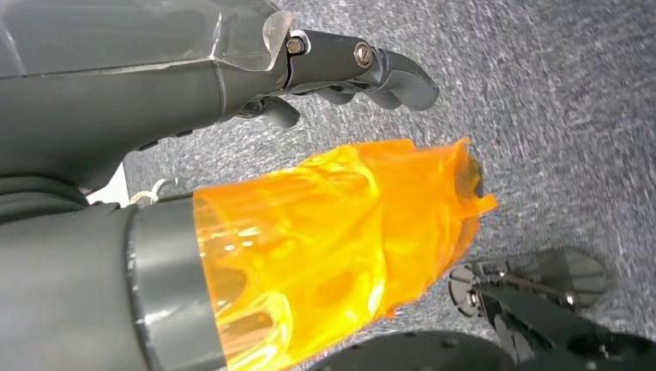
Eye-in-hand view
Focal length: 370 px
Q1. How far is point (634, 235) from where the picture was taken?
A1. 0.493m

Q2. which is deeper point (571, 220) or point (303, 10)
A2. Point (303, 10)

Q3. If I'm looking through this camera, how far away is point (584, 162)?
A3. 0.528m

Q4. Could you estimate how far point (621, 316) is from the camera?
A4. 0.500m

